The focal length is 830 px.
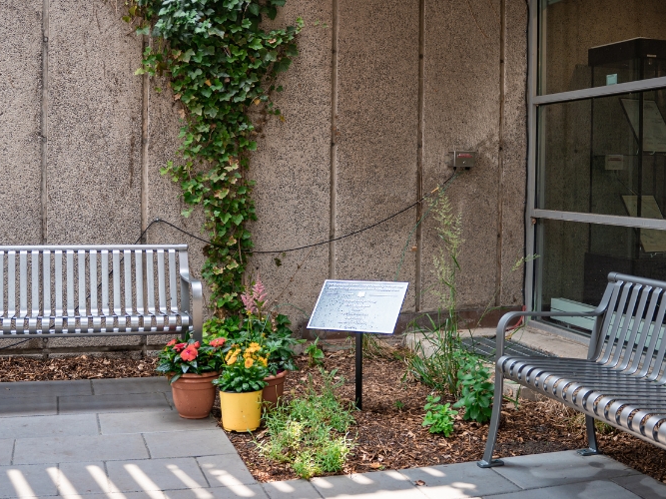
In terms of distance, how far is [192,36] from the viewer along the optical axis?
619 cm

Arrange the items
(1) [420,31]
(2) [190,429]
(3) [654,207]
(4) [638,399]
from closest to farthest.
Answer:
(4) [638,399] → (2) [190,429] → (3) [654,207] → (1) [420,31]

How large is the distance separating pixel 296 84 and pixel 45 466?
3727mm

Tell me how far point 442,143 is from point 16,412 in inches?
159

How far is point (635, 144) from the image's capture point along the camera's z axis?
6.11 meters

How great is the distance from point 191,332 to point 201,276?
1.15 meters

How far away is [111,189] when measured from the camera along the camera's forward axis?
6.30 m

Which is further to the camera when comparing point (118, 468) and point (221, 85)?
point (221, 85)

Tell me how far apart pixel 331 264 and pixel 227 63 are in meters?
1.84

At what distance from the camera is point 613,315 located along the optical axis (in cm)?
446

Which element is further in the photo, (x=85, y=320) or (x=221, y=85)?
(x=221, y=85)

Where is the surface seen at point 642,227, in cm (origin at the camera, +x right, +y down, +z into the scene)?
(220, -16, 602)

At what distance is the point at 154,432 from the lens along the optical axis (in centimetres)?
468

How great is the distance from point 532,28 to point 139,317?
4.23 m

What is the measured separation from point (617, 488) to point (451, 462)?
798 millimetres

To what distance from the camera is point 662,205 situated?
19.1ft

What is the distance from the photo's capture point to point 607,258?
6458 millimetres

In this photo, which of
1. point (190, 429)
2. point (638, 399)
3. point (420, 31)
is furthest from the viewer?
point (420, 31)

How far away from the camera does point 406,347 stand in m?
6.58

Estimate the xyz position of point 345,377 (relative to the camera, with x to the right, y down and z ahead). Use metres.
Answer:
(0.09, 0.93, 6.04)

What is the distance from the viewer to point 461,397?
17.3ft

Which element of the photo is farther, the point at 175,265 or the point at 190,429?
the point at 175,265

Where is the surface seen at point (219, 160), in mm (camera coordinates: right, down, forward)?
(-883, -693, 6413)
